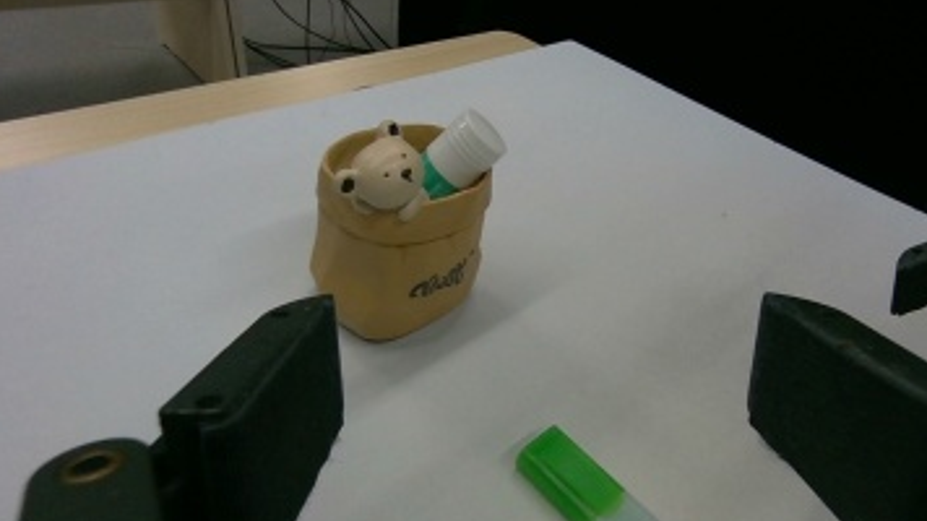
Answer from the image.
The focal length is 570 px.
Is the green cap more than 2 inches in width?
no

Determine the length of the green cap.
approximately 1.6 inches

